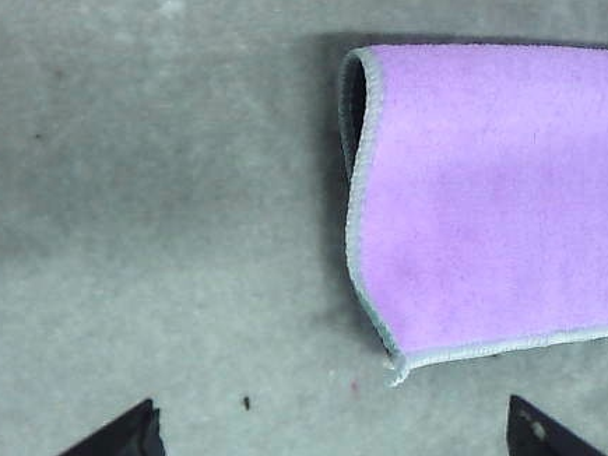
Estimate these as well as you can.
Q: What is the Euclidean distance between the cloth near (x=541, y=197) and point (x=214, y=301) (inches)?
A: ~5.6 inches
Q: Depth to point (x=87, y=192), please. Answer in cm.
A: 20.7 centimetres or so.
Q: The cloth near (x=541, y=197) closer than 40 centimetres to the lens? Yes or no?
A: yes
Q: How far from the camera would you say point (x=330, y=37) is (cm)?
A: Point (x=330, y=37) sits about 23.8 centimetres away.
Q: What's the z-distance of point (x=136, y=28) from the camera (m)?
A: Point (x=136, y=28) sits about 0.213 metres away.
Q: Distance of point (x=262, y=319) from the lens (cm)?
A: Maybe 23.0 centimetres.
